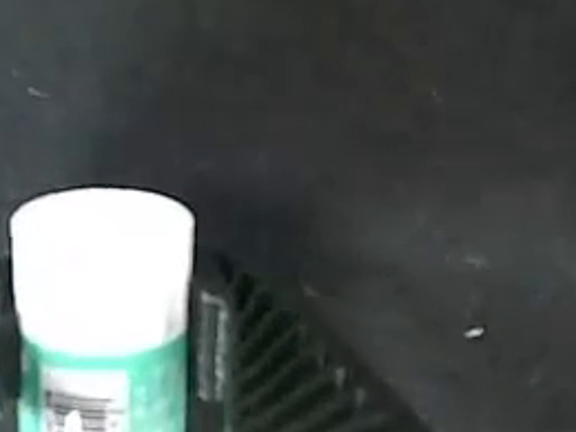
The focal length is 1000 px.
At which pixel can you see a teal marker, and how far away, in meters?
(100, 410), 0.120 meters

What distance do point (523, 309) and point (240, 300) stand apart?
0.152ft

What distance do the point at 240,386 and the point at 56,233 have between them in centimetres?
2.7

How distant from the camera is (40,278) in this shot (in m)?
0.115

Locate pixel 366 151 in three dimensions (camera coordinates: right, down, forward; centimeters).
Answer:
(1.0, -0.8, 13.4)

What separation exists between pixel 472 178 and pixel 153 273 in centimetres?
4.6

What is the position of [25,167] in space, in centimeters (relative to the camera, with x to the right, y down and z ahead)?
(-3.5, -0.6, 13.2)

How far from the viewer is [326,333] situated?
0.115 metres

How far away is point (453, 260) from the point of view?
0.144m

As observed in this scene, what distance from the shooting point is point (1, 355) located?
115 millimetres

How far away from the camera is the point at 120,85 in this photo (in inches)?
4.97

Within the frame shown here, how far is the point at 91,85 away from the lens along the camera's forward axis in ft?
0.414

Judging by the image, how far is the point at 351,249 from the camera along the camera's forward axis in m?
0.142

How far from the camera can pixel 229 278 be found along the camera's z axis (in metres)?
0.126
